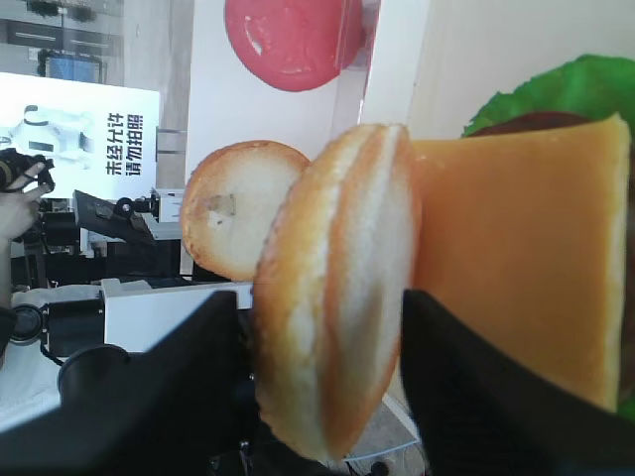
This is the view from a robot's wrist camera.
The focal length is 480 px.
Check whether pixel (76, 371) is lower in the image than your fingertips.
yes
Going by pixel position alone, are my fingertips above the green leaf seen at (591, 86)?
no
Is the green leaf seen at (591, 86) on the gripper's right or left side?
right
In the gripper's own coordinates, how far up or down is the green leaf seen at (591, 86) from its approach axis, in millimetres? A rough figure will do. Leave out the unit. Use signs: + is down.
-52
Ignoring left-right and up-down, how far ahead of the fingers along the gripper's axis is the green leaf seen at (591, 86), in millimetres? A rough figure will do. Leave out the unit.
51
